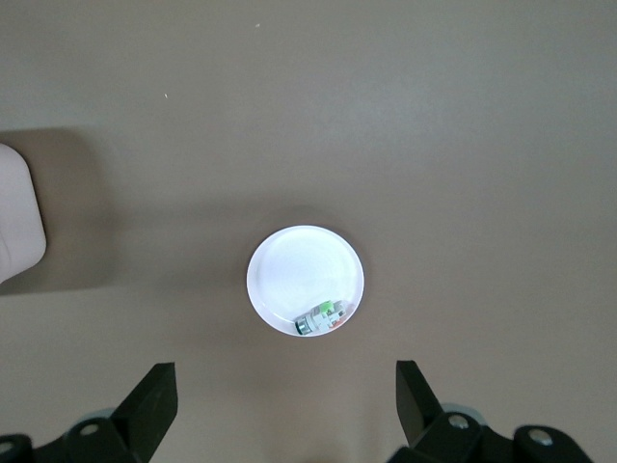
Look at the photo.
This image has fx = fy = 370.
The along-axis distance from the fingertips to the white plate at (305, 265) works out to 42.8 cm.
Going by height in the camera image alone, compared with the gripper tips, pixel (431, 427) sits lower.
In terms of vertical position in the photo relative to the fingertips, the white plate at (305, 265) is further up.
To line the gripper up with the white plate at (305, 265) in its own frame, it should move 0.6 cm to the right and 4.2 cm down.
